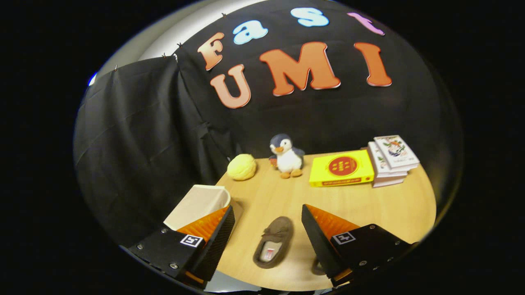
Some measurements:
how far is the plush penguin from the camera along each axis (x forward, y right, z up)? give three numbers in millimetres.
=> (629, 93, -20)
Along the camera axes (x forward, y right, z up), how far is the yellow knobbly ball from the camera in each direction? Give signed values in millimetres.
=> (704, -133, -83)
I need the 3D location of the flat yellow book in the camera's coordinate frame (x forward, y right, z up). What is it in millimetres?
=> (523, 327, -74)
